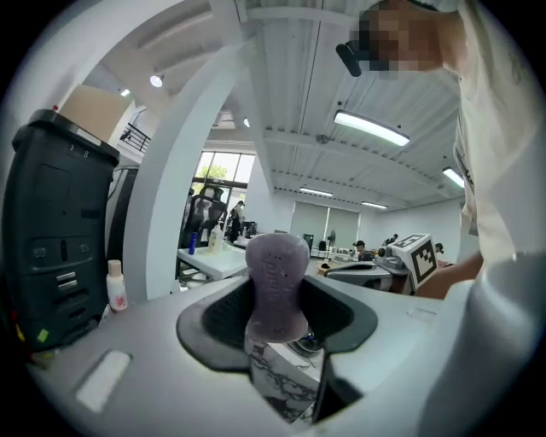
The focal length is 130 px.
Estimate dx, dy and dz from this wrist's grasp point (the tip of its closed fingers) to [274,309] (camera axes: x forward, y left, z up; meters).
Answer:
(-0.023, 0.008, -0.019)

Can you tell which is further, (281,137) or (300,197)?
(300,197)

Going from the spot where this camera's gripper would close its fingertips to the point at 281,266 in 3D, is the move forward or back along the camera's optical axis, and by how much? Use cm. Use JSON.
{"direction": "back", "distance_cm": 2.2}

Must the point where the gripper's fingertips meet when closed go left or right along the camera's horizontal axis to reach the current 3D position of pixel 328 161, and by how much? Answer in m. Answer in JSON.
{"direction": "right", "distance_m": 1.285}

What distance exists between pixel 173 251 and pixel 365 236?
6.961m

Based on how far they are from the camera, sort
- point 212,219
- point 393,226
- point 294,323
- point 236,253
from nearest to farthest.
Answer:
point 294,323
point 236,253
point 212,219
point 393,226

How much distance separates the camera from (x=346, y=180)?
3.570 metres

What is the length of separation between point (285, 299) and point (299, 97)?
2.173 meters

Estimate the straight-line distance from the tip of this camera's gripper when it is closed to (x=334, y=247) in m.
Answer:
6.379

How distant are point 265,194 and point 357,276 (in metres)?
5.669

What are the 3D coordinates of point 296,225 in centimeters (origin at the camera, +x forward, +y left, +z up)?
(575.1, -97.6, -47.3)

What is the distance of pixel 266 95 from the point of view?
1.419 meters

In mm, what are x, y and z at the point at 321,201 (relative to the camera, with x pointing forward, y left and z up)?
(5648, -2104, 650)

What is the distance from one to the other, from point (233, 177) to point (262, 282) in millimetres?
6492

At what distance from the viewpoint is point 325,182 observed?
4057 millimetres

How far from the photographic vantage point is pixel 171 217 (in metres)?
0.548

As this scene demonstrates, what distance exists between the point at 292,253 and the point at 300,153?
3.069m

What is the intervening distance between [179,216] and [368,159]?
9.705ft

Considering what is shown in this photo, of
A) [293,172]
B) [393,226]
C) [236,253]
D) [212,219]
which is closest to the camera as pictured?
[236,253]

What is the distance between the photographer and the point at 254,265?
91 mm

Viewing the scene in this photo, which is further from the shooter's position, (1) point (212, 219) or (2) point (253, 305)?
(1) point (212, 219)

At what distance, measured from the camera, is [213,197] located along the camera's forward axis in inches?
54.66

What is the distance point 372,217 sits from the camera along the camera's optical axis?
546.3cm

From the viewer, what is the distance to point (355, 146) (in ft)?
6.759

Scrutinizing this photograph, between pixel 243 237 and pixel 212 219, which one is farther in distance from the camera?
pixel 243 237

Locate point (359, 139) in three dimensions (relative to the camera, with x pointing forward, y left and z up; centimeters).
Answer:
(185.7, -150.4, 134.7)

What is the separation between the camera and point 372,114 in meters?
1.279
